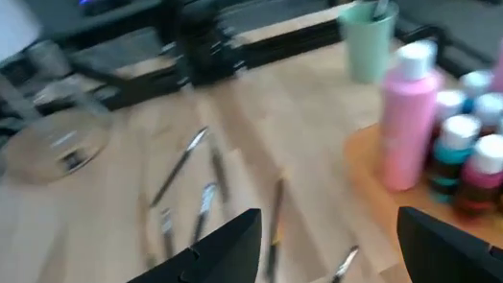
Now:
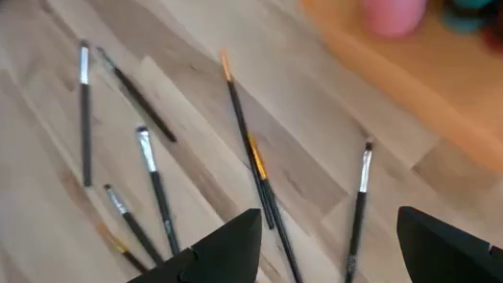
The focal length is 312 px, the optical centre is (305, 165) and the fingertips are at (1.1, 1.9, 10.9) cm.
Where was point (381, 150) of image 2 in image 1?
[362, 254]
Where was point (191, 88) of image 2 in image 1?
[255, 175]
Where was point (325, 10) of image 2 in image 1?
[358, 159]
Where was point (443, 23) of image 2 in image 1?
[427, 193]
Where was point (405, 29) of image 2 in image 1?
[402, 187]
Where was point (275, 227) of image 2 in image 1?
[269, 279]
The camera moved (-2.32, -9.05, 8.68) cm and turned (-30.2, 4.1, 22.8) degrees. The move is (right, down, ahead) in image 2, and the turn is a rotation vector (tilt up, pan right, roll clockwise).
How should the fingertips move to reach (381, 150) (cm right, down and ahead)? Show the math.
In image 1: (362, 254)
Lens distortion: small
With the camera's turn undone = (362, 254) rotated by (30.2, -4.1, -22.8) degrees = (336, 65)
Parallax in y = 65 - 150 = -85 px
Pixels from centre = 65 - 165 = -100 px
Depth = (focal length * move down - pixels from centre * move ahead) / parallax = (312 * (-9.05) - (-100) * 8.68) / (-85) = (-2823.6 - (-868)) / (-85) = -1955.6 / (-85) = 23.0 cm
Right of the camera = (x - centre x) * depth / focal length = (381 - 305) * 23.0 / 312 = 5.6 cm
Down from the camera = (y - centre y) * depth / focal length = (150 - 165) * 23.0 / 312 = -1.1 cm
From the fingertips = (right, down, depth) - fingertips = (5.6, -1.1, 23.0) - (1.1, 1.9, 10.9) = (4.5, -3.0, 12.1) cm
Between the fingers? no
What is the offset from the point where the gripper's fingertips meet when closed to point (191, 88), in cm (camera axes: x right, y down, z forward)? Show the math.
In image 1: (255, 175)
Lens distortion: small
With the camera's turn undone = (255, 175) rotated by (30.2, -4.1, -22.8) degrees = (198, 28)
Parallax in y = 28 - 88 = -60 px
Pixels from centre = 28 - 165 = -137 px
Depth = (focal length * move down - pixels from centre * move ahead) / parallax = (312 * (-9.05) - (-137) * 8.68) / (-60) = (-2823.6 - (-1189.16)) / (-60) = -1634.44 / (-60) = 27.2 cm
Right of the camera = (x - centre x) * depth / focal length = (191 - 305) * 27.2 / 312 = -9.9 cm
Down from the camera = (y - centre y) * depth / focal length = (88 - 165) * 27.2 / 312 = -6.7 cm
From the fingertips = (right, down, depth) - fingertips = (-9.9, -6.7, 27.2) - (1.1, 1.9, 10.9) = (-11.0, -8.6, 16.3) cm
Between the fingers? no
